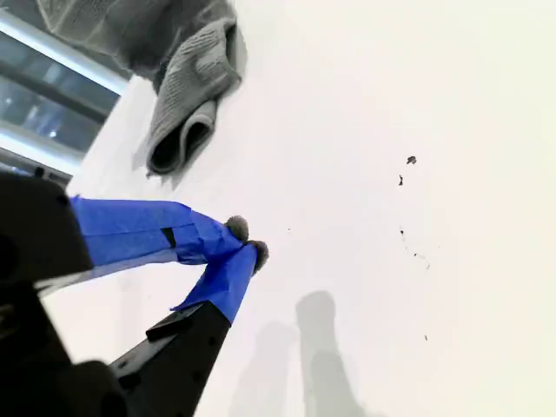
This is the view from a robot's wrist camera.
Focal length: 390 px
Guess how far point (532, 352) is from the lens. -> 9.4 cm.
Guess how far point (412, 249) is from the lens. -> 12.8 cm.
Guess how far point (195, 191) is from the lens. -> 27.7 cm.
Guess how far point (213, 120) is from the lens. -> 30.1 cm.
